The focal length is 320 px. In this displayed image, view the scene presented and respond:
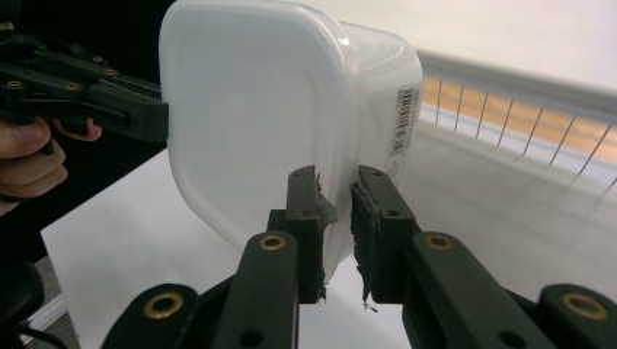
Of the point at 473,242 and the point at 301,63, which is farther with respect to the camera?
the point at 473,242

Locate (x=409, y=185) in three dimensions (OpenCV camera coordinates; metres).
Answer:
(0.111, 0.012, 0.346)

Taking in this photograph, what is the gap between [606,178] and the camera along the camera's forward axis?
302 mm

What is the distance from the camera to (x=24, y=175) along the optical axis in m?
0.210

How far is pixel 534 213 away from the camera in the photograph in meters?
0.293

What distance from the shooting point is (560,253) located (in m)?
0.265

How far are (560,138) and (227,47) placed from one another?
37.9 centimetres

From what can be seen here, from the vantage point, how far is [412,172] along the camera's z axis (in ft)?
1.170

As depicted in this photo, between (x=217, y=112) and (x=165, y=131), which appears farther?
(x=165, y=131)

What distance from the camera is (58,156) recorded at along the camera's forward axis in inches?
9.21

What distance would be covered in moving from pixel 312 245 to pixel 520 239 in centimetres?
28.3

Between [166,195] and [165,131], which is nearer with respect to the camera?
[165,131]

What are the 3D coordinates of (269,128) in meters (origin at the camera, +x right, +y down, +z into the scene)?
(-0.017, -0.020, 0.138)

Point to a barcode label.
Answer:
(399, 124)

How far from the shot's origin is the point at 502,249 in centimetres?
27.8

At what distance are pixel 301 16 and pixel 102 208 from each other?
0.468m

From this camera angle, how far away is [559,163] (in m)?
0.325
